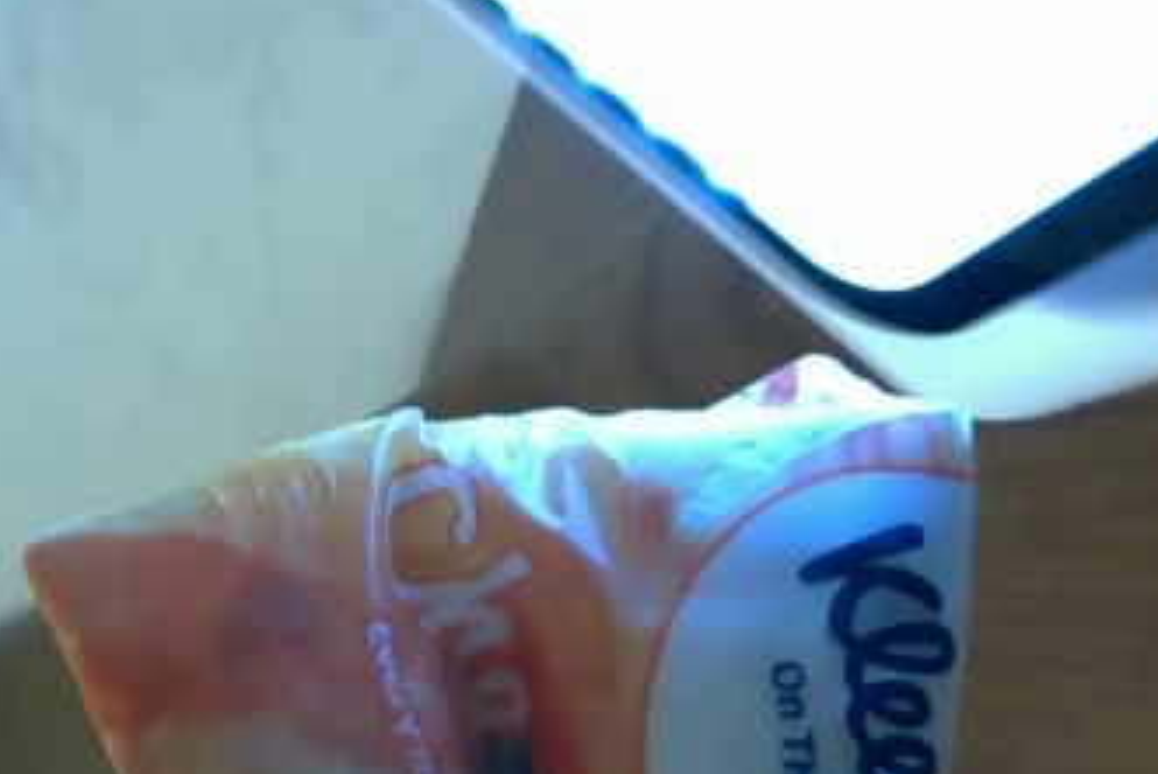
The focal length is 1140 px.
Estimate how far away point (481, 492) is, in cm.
6.8
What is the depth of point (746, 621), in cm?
6.5
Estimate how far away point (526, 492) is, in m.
0.068
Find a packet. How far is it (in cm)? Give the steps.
Pixel: (519, 667)
Endpoints: (92, 716), (953, 716)
Size in the image = 953 − 92 = 861 px
True size ≈ 5.1 cm
Distance = focal length × true size / size in the image = 1140 × 5.1 / 861 = 6.8 cm
